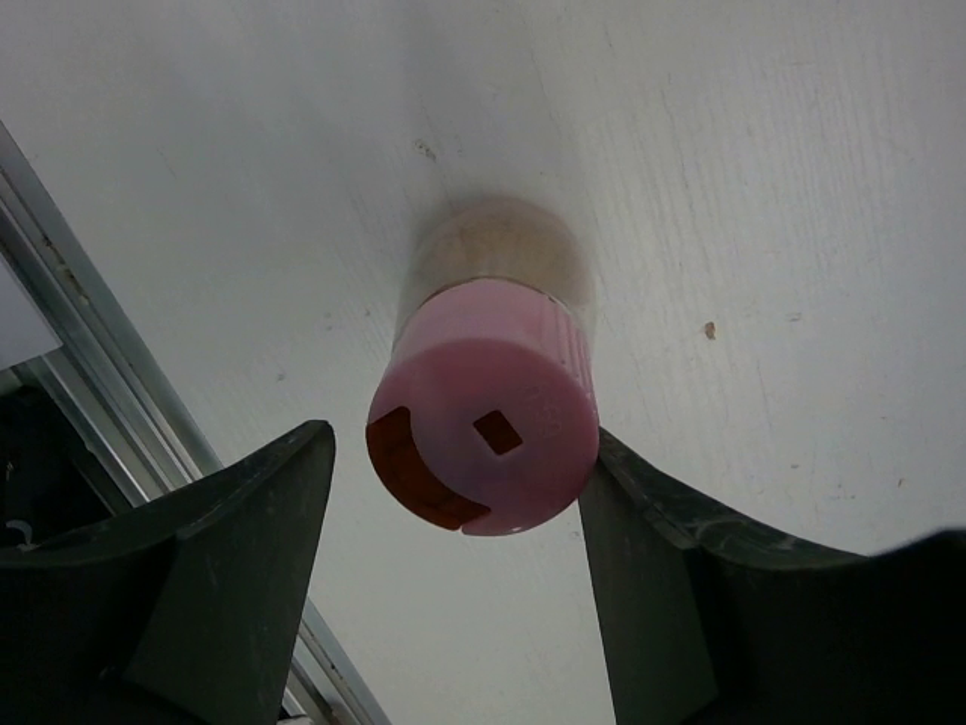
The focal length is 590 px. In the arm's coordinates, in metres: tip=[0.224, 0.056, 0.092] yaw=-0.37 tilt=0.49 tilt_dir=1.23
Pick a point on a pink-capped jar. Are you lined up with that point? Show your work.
Pink-capped jar: pixel (486, 408)
Where the gripper would land: (450, 435)
Error right in the image ~ 0.009 m
Error up in the image ~ 0.023 m
Image right, in the arm's axes = (cos(yaw), sin(yaw)) = (cos(-0.37), sin(-0.37)) = (0.932, -0.362)
Image up, in the arm's axes = (-sin(yaw), cos(yaw)) = (0.362, 0.932)
Move = error right * image right + error up * image up = 0.009 * (0.932, -0.362) + 0.023 * (0.362, 0.932) = (0.017, 0.018) m
Target = tip + move = (0.224, 0.056) + (0.017, 0.018) = (0.241, 0.074) m
Length of the move = sqrt(0.017**2 + 0.018**2) = 0.025 m
Lined up (within 0.02 m)? 0.025 >= 0.02, so no
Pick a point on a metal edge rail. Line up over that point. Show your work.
Metal edge rail: pixel (91, 302)
Where the gripper would land: (450, 435)
Error right in the image ~ -0.148 m
Error up in the image ~ 0.008 m
Image right, in the arm's axes = (cos(yaw), sin(yaw)) = (cos(-0.37), sin(-0.37)) = (0.932, -0.362)
Image up, in the arm's axes = (-sin(yaw), cos(yaw)) = (0.362, 0.932)
Move = error right * image right + error up * image up = -0.148 * (0.932, -0.362) + 0.008 * (0.362, 0.932) = (-0.135, 0.061) m
Target = tip + move = (0.224, 0.056) + (-0.135, 0.061) = (0.089, 0.117) m
Length of the move = sqrt((-0.135)**2 + 0.061**2) = 0.148 m
Already lined up (within 0.02 m)? 0.148 >= 0.02, so no
